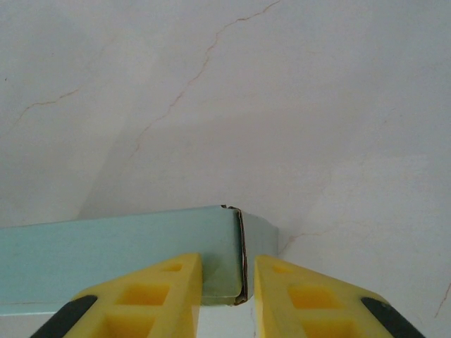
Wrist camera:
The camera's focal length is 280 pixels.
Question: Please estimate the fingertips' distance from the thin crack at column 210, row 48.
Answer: 23.3 cm

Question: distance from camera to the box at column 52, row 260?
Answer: 10.8 cm

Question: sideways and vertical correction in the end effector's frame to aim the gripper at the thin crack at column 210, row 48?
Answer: 1.7 cm to the left; 5.6 cm up

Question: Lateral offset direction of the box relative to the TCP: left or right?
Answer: left

